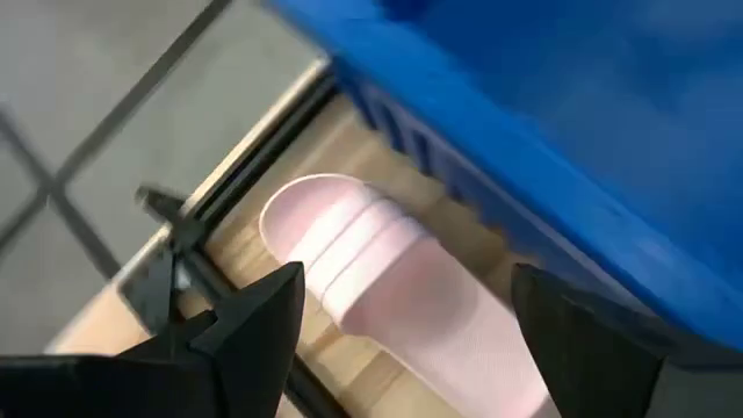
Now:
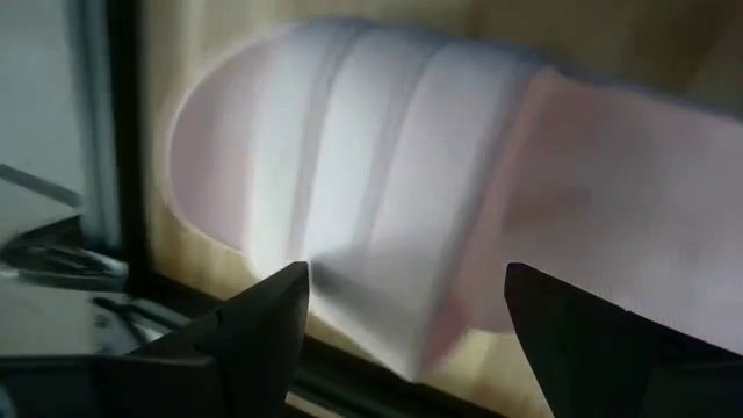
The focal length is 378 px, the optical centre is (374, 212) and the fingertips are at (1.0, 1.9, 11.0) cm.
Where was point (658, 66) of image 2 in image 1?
[477, 262]
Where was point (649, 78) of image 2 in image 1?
[472, 264]
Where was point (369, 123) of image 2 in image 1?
[367, 234]
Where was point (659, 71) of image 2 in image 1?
[477, 264]
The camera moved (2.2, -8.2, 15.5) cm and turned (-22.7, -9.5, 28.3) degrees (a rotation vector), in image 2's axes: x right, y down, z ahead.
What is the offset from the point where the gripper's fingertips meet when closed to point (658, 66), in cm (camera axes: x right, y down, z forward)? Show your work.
Same point in image 1: (477, 262)
Lens distortion: small
Without the rotation = (477, 262) rotated by (22.7, 9.5, -28.3) degrees = (528, 34)
Shift in x = 528 - 658 = -130 px
Pixels from centre = 528 - 374 = 154 px
Depth = (focal length · move right - pixels from centre · move ahead) / shift = (378 · 2.2 - 154 · 15.5) / (-130) = (831.6 - 2387) / (-130) = -1555.4 / (-130) = 12.0 cm
Right of the camera ≈ 9.2 cm
Down from the camera ≈ -4.7 cm
From the fingertips = (right, down, depth) - fingertips = (9.2, -4.7, 12.0) - (1.0, 1.9, 11.0) = (8.2, -6.6, 1.0) cm
If I closed now, would that point be between the fingertips? no
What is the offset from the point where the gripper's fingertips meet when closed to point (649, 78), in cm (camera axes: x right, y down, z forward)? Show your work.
Same point in image 1: (472, 264)
Lens distortion: small
Without the rotation = (472, 264) rotated by (22.7, 9.5, -28.3) degrees = (523, 39)
Shift in x = 523 - 649 = -126 px
Pixels from centre = 523 - 374 = 149 px
Depth = (focal length · move right - pixels from centre · move ahead) / shift = (378 · 2.2 - 149 · 15.5) / (-126) = (831.6 - 2309.5) / (-126) = -1477.9 / (-126) = 11.7 cm
Right of the camera = (x - centre x) · depth / focal length = (649 - 374) · 11.7 / 378 = 8.5 cm
Down from the camera = (y - centre y) · depth / focal length = (78 - 212) · 11.7 / 378 = -4.1 cm
From the fingertips = (right, down, depth) - fingertips = (8.5, -4.1, 11.7) - (1.0, 1.9, 11.0) = (7.5, -6.0, 0.7) cm
If I closed now, would that point be between the fingertips? no
